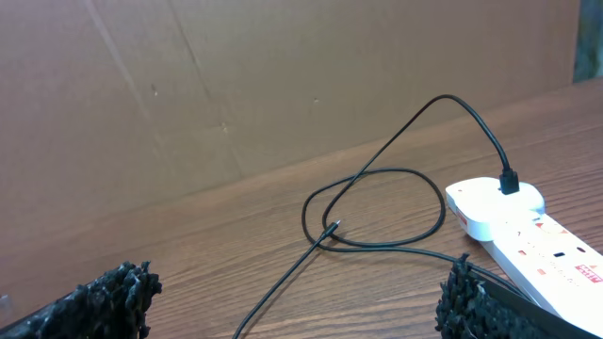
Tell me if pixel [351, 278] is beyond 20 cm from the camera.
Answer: Yes
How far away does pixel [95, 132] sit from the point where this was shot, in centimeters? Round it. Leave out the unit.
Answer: 63
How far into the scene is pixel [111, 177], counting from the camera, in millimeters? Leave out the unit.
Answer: 667
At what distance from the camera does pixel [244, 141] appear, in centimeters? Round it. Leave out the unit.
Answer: 63
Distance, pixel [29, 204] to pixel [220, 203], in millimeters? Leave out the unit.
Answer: 484
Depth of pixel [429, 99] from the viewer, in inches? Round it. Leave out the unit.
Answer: 23
